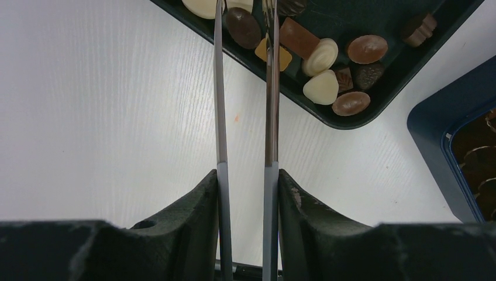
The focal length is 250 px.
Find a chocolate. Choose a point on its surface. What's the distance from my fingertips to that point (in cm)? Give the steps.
Where the fingertips would meet: at (248, 173), depth ≈ 14.9 cm
Chocolate: at (243, 27), depth ≈ 21.4 cm
Forward = object depth - fingertip depth = 21.4 - 14.9 = 6.5 cm
Right of the fingertips ≈ -0.5 cm
Down from the fingertips ≈ -11.5 cm
Total distance = sqrt(forward^2 + right^2 + down^2) = sqrt(6.5^2 + (-0.5)^2 + (-11.5)^2) = 13.2 cm
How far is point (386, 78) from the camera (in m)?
0.24
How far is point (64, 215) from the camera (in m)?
0.32
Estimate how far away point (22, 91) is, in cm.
25.2
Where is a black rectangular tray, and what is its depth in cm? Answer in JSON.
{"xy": [340, 20], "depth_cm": 22.9}
